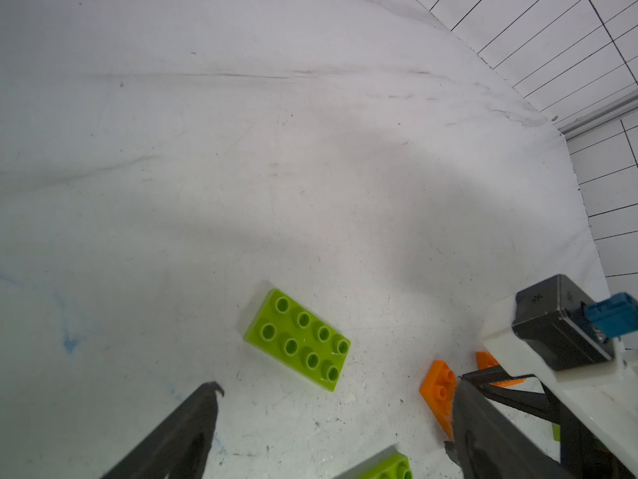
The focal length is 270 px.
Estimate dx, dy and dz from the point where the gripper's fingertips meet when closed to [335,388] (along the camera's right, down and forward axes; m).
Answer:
(0.011, 0.041, 0.082)

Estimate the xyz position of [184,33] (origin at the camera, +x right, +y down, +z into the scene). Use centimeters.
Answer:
(-9.0, -12.9, 18.0)

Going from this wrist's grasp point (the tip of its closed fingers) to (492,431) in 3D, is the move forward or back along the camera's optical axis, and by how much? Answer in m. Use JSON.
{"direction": "back", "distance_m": 0.025}

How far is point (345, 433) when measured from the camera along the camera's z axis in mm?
173

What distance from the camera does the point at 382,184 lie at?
0.251 meters

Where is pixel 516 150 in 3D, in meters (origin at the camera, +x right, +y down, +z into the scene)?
(0.343, -0.146, 0.466)

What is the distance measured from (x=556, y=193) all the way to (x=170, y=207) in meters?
0.671

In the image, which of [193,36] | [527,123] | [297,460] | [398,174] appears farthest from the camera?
[527,123]

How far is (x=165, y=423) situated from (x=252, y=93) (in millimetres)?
193

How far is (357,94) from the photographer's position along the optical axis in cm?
26.5

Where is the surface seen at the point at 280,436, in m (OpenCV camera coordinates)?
(-0.022, 0.104, 0.151)

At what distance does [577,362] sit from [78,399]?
0.225m

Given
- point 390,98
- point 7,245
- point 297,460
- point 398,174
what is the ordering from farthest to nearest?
point 390,98 → point 398,174 → point 297,460 → point 7,245

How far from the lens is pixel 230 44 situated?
19.9cm

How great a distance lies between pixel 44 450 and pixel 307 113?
0.232m

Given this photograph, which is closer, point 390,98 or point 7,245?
point 7,245

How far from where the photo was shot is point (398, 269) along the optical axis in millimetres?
234

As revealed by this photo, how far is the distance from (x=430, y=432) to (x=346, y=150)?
0.226 metres

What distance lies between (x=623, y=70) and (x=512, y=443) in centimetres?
79.4

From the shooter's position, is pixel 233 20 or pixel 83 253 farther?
pixel 233 20

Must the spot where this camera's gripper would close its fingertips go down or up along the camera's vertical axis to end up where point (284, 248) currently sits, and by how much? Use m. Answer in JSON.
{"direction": "up", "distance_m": 0.045}

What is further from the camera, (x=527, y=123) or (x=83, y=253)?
(x=527, y=123)

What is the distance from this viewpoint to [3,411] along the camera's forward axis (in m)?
0.102

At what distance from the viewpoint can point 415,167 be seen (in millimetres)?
287

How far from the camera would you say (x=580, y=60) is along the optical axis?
1.660 ft

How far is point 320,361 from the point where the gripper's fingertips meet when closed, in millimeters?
71

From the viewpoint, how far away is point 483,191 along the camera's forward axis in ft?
1.185
